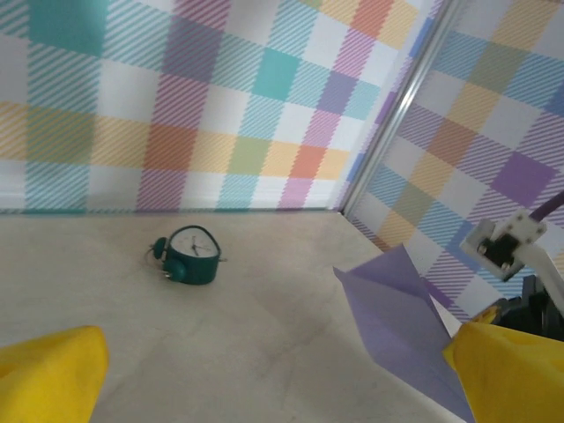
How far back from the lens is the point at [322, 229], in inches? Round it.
about 34 in
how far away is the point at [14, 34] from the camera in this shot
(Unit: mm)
about 437 mm
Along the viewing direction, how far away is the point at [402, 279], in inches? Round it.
about 13 in
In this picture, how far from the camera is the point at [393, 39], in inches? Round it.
about 31 in
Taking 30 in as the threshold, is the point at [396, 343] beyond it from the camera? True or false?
false
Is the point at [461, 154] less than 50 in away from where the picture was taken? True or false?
true
